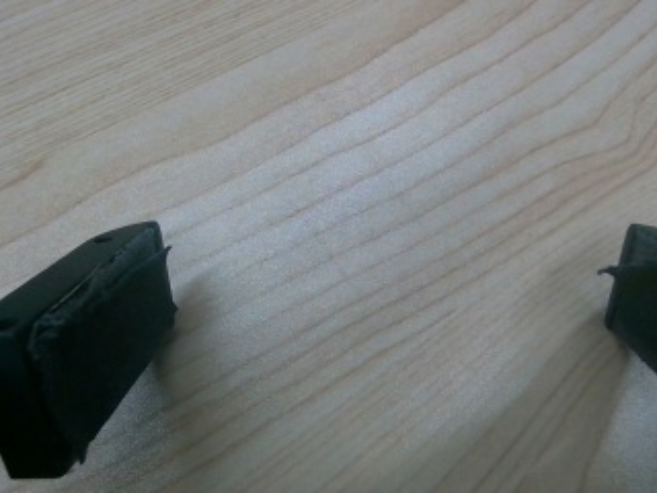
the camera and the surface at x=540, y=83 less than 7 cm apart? No
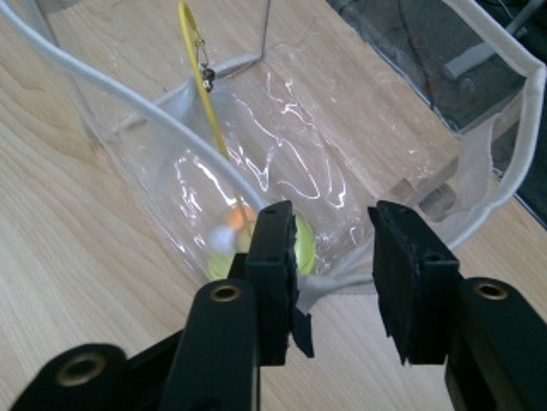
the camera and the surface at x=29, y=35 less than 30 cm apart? Yes
